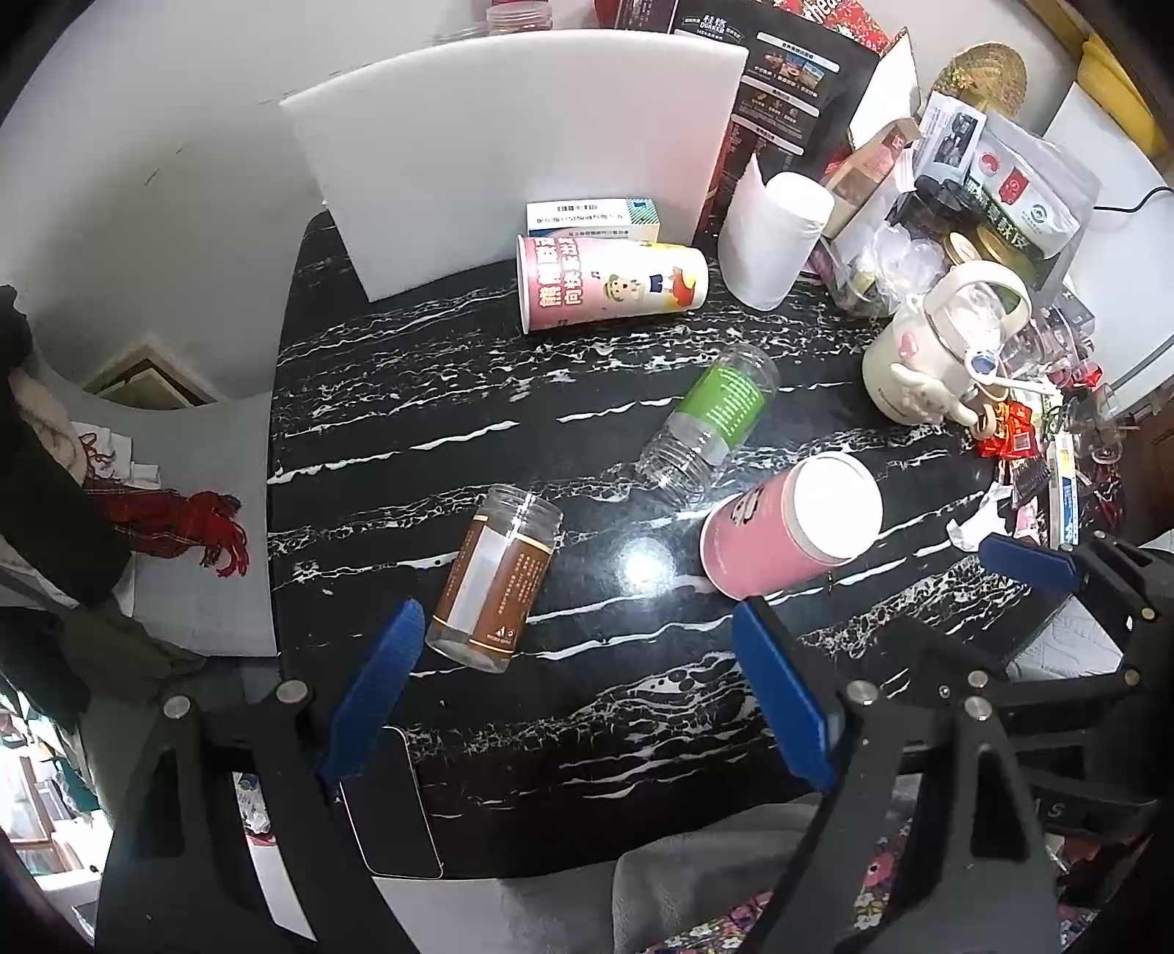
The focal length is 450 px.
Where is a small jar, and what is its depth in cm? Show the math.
Position in the image: (495, 577)
Edge pixels: (454, 562), (536, 594)
Apparent span = √((536 - 454)² + (594 - 562)²) = 88 px
Real span ≈ 5.7 cm
Depth = focal length × real span / apparent span = 450 × 5.7 / 88 = 29.1 cm
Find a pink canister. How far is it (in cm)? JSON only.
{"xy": [817, 514], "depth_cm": 20.9}
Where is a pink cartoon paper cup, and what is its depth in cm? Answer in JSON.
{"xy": [572, 279], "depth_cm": 33.6}
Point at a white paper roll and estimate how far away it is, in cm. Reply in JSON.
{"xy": [776, 220], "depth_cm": 31.2}
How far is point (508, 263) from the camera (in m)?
0.430
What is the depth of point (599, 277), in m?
0.341
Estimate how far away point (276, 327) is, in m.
0.659
